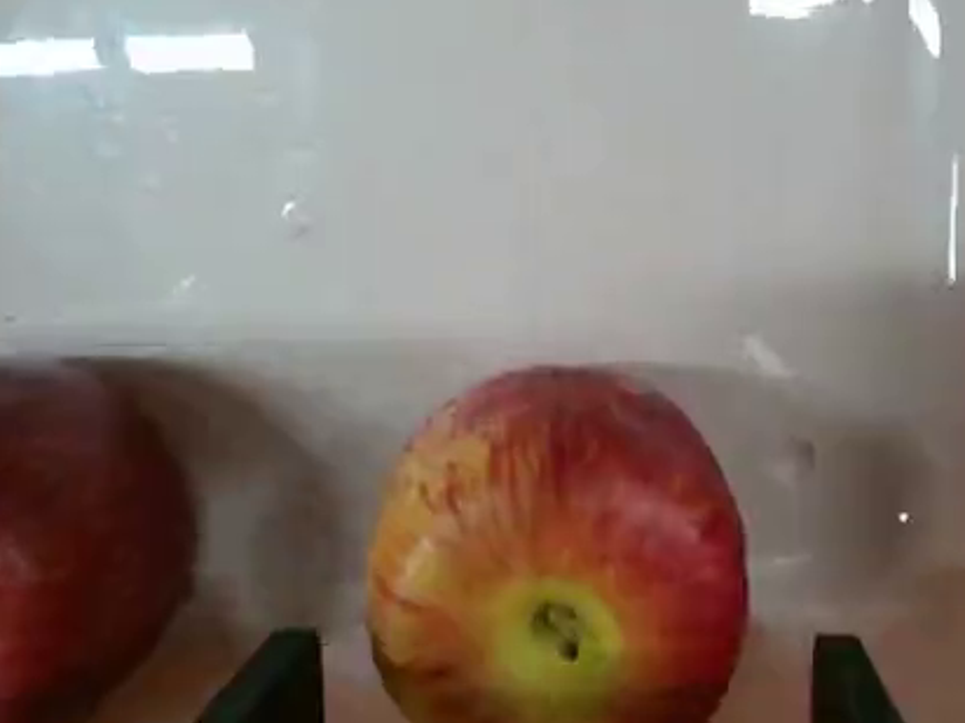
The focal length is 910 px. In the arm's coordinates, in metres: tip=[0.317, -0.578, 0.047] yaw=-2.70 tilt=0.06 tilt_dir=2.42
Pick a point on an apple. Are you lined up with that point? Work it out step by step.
Apple: at (556, 562)
Spot straight below the gripper: (572, 653)
Error right in the picture ~ -0.001 m
Error up in the picture ~ 0.024 m
Picture right, in the arm's axes = (cos(yaw), sin(yaw)) = (cos(-2.70), sin(-2.70)) = (-0.904, -0.427)
Picture up, in the arm's axes = (-sin(yaw), cos(yaw)) = (0.427, -0.904)
Move = error right * picture right + error up * picture up = -0.001 * (-0.904, -0.427) + 0.024 * (0.427, -0.904) = (0.011, -0.021) m
New position = tip + move = (0.317, -0.578) + (0.011, -0.021) = (0.328, -0.599) m
Length of the move = sqrt(0.011**2 + (-0.021)**2) = 0.024 m
Lined up (within 0.02 m)? 0.024 >= 0.02, so no
